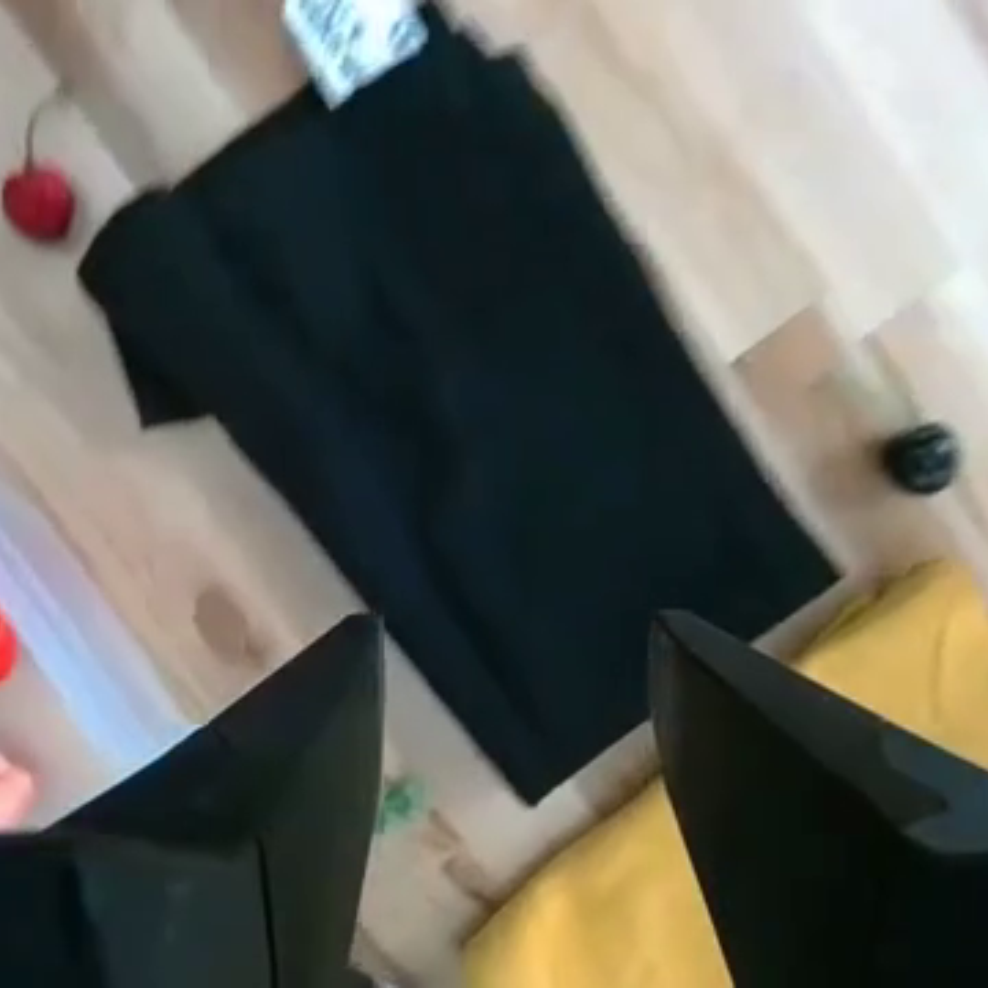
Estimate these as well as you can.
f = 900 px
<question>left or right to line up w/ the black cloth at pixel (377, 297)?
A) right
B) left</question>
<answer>B) left</answer>
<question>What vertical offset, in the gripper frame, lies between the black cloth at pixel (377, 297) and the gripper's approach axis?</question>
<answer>up by 14 mm</answer>
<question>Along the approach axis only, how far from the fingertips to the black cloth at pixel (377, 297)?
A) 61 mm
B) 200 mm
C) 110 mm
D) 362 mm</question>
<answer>B) 200 mm</answer>
